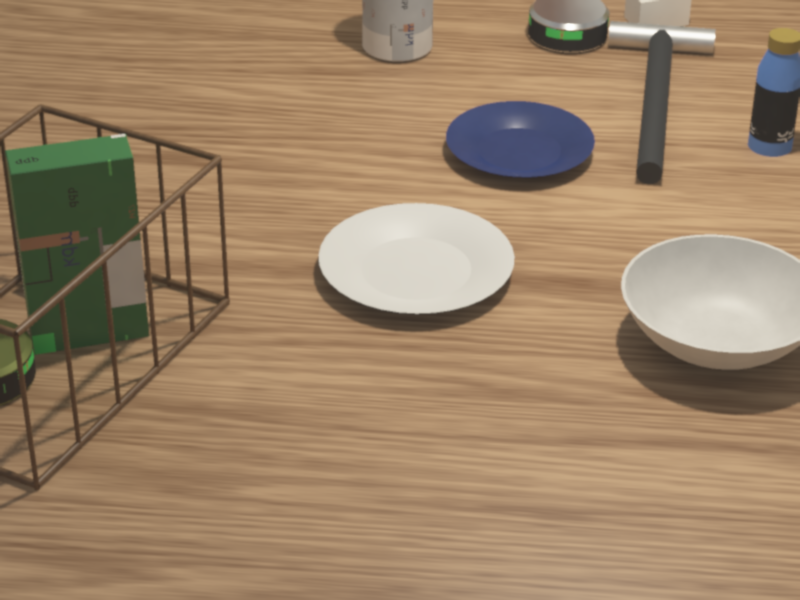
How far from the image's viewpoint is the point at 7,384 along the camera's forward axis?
146.6 centimetres

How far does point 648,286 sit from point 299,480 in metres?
0.362

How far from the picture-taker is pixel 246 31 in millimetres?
2002

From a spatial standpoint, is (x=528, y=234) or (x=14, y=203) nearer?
(x=14, y=203)

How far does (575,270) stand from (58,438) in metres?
0.480

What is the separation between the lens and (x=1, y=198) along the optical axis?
5.665 feet

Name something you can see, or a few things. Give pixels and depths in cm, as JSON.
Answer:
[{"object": "hammer", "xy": [657, 82], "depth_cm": 186.3}, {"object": "plate", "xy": [416, 258], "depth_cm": 164.4}]

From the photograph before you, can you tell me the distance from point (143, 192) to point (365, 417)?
393mm

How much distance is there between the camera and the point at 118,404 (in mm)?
1469

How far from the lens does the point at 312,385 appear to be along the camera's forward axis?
1502 millimetres

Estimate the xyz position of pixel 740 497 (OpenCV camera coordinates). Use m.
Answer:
(0.255, 0.148, 1.395)

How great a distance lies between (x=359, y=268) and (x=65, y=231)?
279mm

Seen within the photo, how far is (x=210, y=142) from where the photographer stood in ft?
5.944

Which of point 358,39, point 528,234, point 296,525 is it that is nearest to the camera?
point 296,525

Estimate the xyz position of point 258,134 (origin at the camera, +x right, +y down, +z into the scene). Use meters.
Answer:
(-0.139, -0.162, 1.825)

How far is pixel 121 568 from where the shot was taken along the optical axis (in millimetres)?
1328

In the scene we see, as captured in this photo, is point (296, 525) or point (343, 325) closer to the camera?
point (296, 525)

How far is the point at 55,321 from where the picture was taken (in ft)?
4.981
